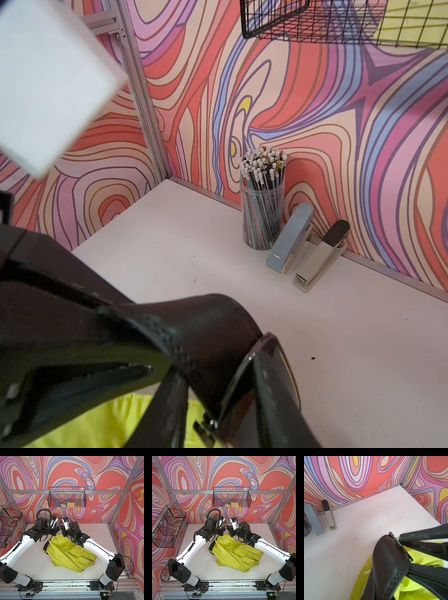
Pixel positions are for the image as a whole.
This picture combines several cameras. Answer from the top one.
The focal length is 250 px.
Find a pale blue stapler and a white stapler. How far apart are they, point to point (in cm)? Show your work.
Pale blue stapler: at (291, 237), depth ≈ 49.6 cm
White stapler: at (323, 256), depth ≈ 47.4 cm
Offset in the image plane ≈ 6.5 cm
Depth offset = 49.6 − 47.4 = 2.2 cm
Straight-line distance = √(offset in the image plane² + depth offset²) = √(6.5² + 2.2²) = 6.9 cm
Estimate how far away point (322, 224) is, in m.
0.552
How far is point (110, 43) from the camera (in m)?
0.566
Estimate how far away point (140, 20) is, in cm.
55.1
